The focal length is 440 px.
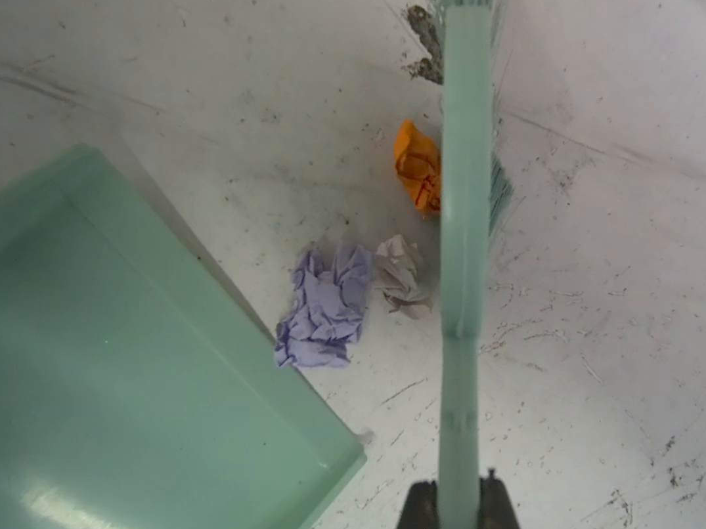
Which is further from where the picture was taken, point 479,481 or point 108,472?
point 108,472

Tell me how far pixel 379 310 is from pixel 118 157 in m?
0.107

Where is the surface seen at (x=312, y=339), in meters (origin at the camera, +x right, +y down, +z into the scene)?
(-0.014, 0.028, 0.188)

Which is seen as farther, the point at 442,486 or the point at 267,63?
the point at 267,63

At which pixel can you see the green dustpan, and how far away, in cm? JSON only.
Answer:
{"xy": [55, 390], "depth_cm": 17.4}

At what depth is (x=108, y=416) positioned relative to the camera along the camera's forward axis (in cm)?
17.8

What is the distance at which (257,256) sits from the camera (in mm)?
185

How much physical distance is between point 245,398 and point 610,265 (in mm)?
181

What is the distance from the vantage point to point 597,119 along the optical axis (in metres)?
0.203

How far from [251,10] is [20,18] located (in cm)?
7.0

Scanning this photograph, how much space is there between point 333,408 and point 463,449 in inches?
4.40

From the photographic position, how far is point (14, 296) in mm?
171

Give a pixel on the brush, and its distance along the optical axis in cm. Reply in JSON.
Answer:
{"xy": [465, 178], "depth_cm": 8.6}

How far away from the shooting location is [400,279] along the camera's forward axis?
19.3 cm

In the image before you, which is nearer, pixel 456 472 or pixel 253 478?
pixel 456 472

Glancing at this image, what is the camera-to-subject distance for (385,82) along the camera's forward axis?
0.614 ft

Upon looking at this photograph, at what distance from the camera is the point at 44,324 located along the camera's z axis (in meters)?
0.173

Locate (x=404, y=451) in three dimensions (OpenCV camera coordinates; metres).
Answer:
(0.024, 0.077, 0.198)

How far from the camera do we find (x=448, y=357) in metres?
0.098
